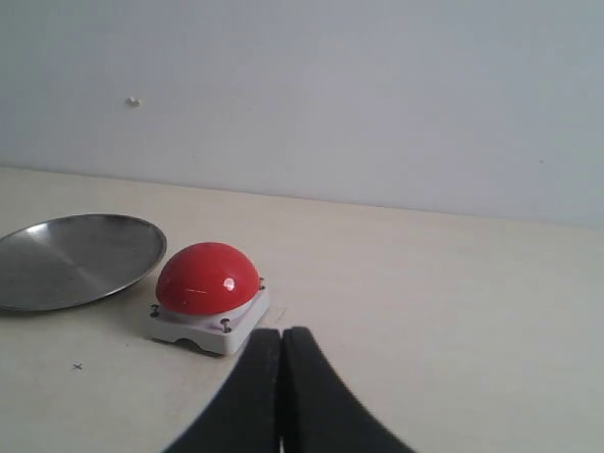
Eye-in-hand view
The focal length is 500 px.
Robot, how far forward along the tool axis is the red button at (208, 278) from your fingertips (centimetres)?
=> About 26.8 centimetres.
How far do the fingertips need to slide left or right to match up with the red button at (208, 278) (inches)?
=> 2.1 inches left.
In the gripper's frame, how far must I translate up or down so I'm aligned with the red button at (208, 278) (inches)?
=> 4.3 inches down.
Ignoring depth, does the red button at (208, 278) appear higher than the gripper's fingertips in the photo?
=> Yes.
